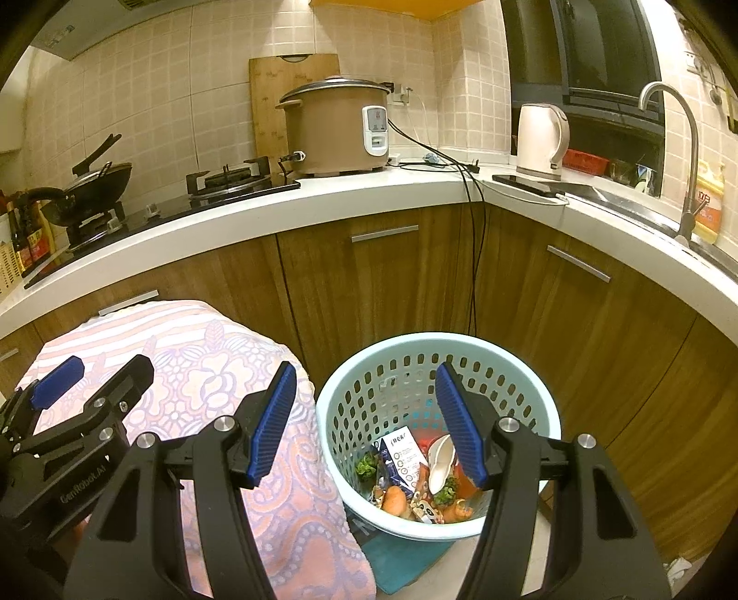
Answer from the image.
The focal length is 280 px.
distance from camera to pixel (543, 305): 505 mm.
camera range to pixel (402, 217): 529 mm.
pixel (329, 127) distance to camera: 538 mm.
depth reading for pixel (284, 274): 490 mm.
farther target (pixel (262, 299), pixel (407, 253)): Pixel (407, 253).
pixel (294, 339) depth from viewpoint: 565 mm.
